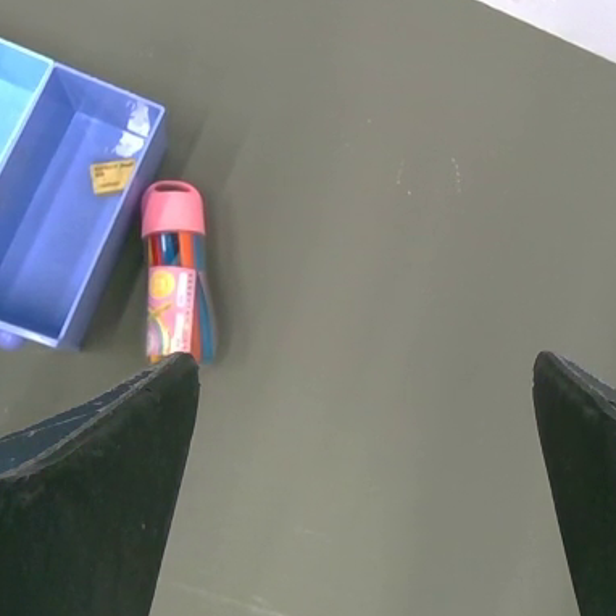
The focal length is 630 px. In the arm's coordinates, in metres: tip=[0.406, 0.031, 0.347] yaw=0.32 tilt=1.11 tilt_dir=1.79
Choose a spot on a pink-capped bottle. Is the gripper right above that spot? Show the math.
Pink-capped bottle: at (171, 283)
Where the gripper would land: (274, 406)
Offset right in the image ≈ -0.075 m
Offset up in the image ≈ 0.080 m
Image right, in the arm's axes = (cos(yaw), sin(yaw)) = (cos(0.32), sin(0.32)) = (0.949, 0.315)
Image up, in the arm's axes = (-sin(yaw), cos(yaw)) = (-0.315, 0.949)
Move = offset right × image right + offset up × image up = -0.075 × (0.949, 0.315) + 0.080 × (-0.315, 0.949) = (-0.096, 0.052) m
Target = tip + move = (0.406, 0.031) + (-0.096, 0.052) = (0.310, 0.083) m
Length of the move = √((-0.096)² + 0.052²) = 0.109 m
Lined up (within 0.02 m)? 0.109 ≥ 0.02, so no
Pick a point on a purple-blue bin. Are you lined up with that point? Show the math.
Purple-blue bin: at (26, 250)
Where the gripper would land: (274, 406)
Offset right in the image ≈ -0.179 m
Offset up in the image ≈ 0.106 m
Image right, in the arm's axes = (cos(yaw), sin(yaw)) = (cos(0.32), sin(0.32)) = (0.949, 0.315)
Image up, in the arm's axes = (-sin(yaw), cos(yaw)) = (-0.315, 0.949)
Move = offset right × image right + offset up × image up = -0.179 × (0.949, 0.315) + 0.106 × (-0.315, 0.949) = (-0.203, 0.044) m
Target = tip + move = (0.406, 0.031) + (-0.203, 0.044) = (0.203, 0.075) m
Length of the move = √((-0.203)² + 0.044²) = 0.208 m
Lined up (within 0.02 m)? 0.208 ≥ 0.02, so no
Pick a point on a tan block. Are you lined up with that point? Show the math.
Tan block: at (112, 173)
Where the gripper would land: (274, 406)
Offset right in the image ≈ -0.125 m
Offset up in the image ≈ 0.164 m
Image right, in the arm's axes = (cos(yaw), sin(yaw)) = (cos(0.32), sin(0.32)) = (0.949, 0.315)
Image up, in the arm's axes = (-sin(yaw), cos(yaw)) = (-0.315, 0.949)
Move = offset right × image right + offset up × image up = -0.125 × (0.949, 0.315) + 0.164 × (-0.315, 0.949) = (-0.170, 0.116) m
Target = tip + move = (0.406, 0.031) + (-0.170, 0.116) = (0.236, 0.147) m
Length of the move = √((-0.170)² + 0.116²) = 0.206 m
Lined up (within 0.02 m)? 0.206 ≥ 0.02, so no
